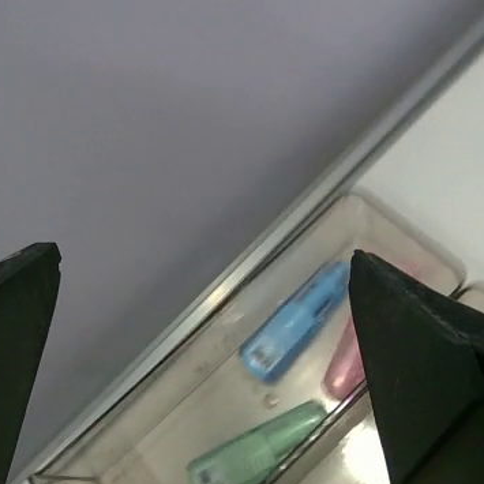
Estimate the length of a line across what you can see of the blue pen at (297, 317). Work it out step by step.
Physical size ≈ 2.7 cm
Opposite edges: (282, 303), (316, 335)
Apparent size = √((316 − 282)² + (335 − 303)²) = 47 px
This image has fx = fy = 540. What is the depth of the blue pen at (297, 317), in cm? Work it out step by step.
Depth = focal length × physical size ÷ apparent size = 540 × 2.7 ÷ 47 = 31.0 cm
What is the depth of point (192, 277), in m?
0.372
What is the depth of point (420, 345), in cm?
9.5
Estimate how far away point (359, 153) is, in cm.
38.9
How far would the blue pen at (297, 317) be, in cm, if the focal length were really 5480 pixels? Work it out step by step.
Depth = focal length × physical size ÷ apparent size = 5480 × 2.7 ÷ 47 = 314.8 cm
